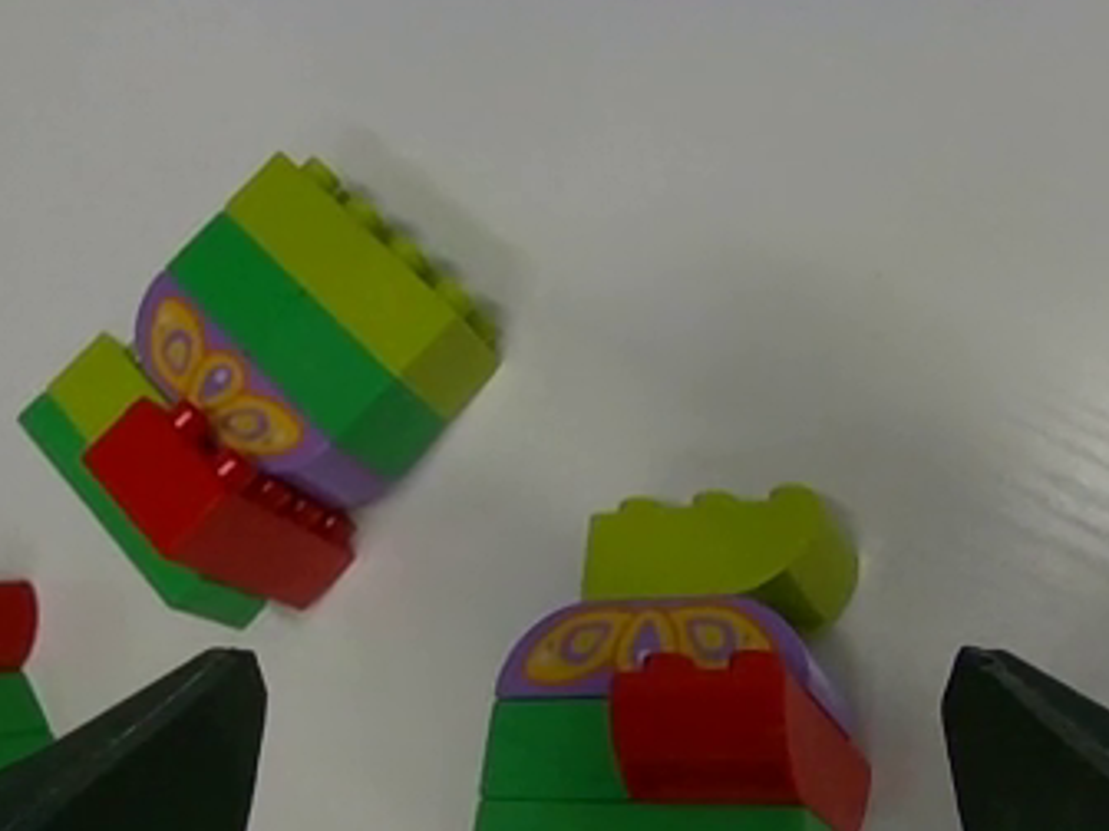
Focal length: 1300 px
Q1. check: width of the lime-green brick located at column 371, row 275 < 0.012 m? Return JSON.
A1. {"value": false}

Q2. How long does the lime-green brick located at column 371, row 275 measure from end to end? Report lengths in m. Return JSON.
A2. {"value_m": 0.069}

